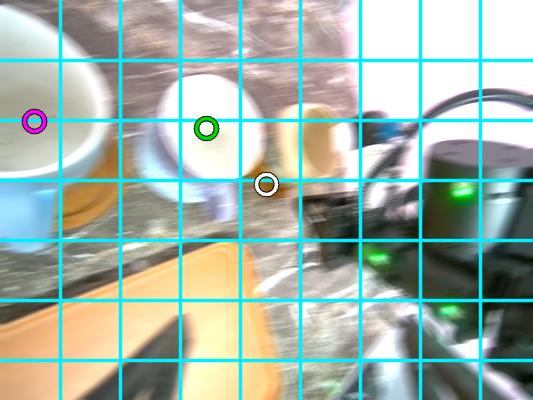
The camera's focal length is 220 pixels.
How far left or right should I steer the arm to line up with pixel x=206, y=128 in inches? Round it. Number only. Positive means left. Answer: 4
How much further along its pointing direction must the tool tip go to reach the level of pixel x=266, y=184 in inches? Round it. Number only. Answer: 9
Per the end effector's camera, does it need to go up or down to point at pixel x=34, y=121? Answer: up
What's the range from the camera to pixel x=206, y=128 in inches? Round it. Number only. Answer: 11
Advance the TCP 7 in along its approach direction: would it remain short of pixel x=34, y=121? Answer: No
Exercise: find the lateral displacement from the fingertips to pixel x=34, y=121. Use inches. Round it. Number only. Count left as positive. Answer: 8
